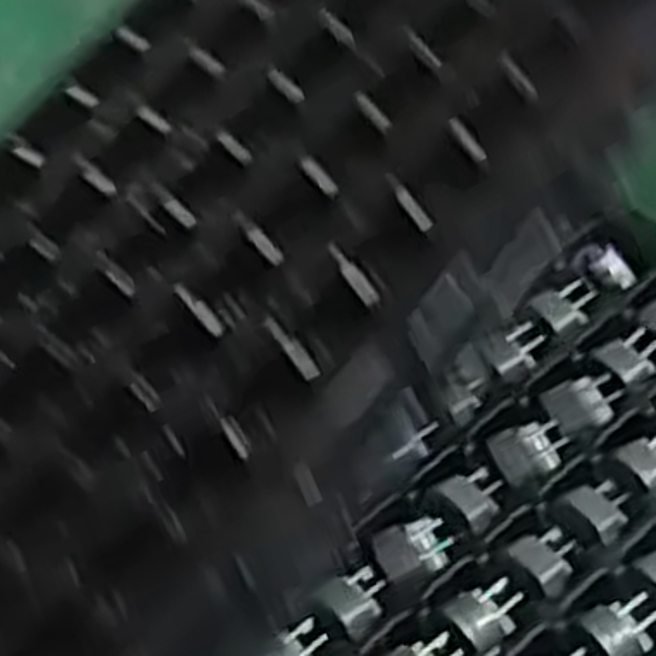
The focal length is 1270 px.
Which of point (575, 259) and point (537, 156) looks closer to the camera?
point (537, 156)

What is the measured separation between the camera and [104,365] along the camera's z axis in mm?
403

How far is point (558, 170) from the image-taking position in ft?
1.369

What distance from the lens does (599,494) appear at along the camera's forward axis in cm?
50.3

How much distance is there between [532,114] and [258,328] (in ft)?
0.397

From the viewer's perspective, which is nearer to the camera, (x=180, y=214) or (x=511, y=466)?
(x=180, y=214)

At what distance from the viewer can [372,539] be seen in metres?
0.491

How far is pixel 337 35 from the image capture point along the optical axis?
18.76 inches

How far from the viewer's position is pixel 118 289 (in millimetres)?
421

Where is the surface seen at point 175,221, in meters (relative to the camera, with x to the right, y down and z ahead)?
(-0.052, -0.036, 0.432)

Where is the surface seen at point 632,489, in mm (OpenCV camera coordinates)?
(120, 64, 506)

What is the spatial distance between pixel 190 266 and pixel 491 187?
100 millimetres

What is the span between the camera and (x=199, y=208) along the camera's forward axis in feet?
1.421

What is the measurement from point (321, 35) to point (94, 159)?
3.75 inches

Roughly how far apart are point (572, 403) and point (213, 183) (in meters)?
0.181

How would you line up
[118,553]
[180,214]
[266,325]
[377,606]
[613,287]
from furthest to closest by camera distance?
[613,287] → [377,606] → [180,214] → [266,325] → [118,553]

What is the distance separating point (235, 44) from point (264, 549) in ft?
0.731

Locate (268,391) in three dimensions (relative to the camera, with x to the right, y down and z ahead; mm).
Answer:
(-18, 19, 381)

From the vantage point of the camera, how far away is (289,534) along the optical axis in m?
0.339

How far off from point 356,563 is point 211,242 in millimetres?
142

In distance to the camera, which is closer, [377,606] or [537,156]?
[537,156]

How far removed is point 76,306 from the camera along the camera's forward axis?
421 mm

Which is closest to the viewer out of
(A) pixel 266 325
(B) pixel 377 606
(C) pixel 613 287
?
(A) pixel 266 325
